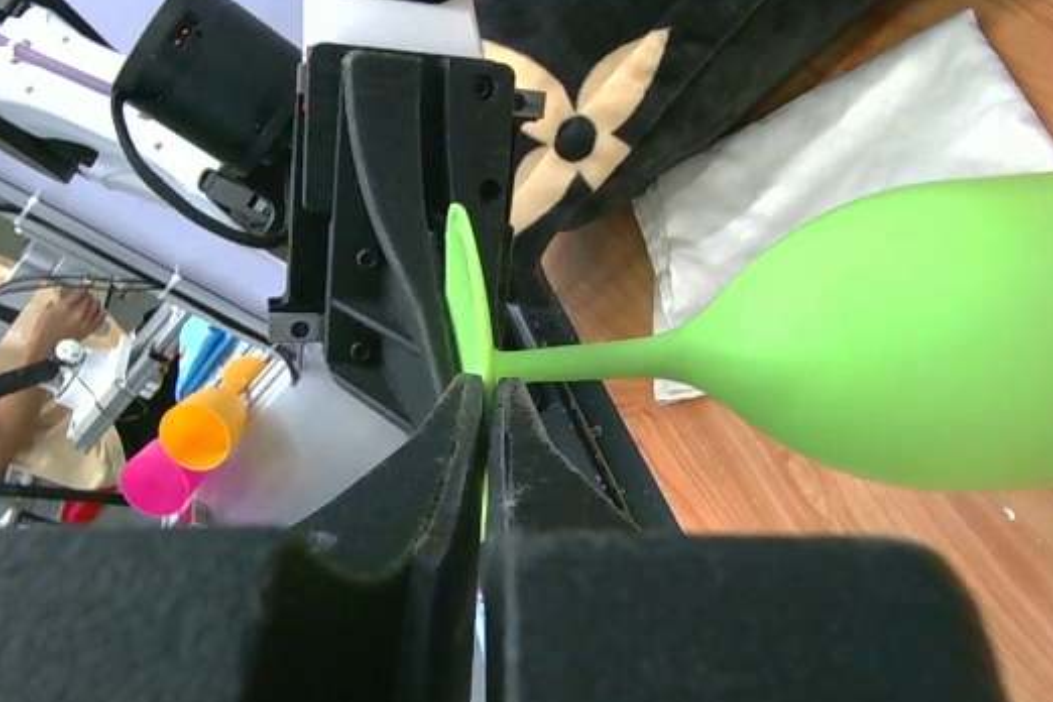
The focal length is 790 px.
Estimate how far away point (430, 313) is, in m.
0.207
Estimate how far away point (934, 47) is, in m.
0.474
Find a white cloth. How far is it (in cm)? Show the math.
Pixel: (937, 109)
Edges: (647, 239), (1017, 89)
Span in the image = sqrt((1017 - 647)**2 + (239 - 89)**2) = 399 px
Physical span ~ 23.3 cm
Depth = focal length * physical span / span in the image = 790 * 23.3 / 399 = 46.1 cm
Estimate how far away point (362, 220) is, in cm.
23.5
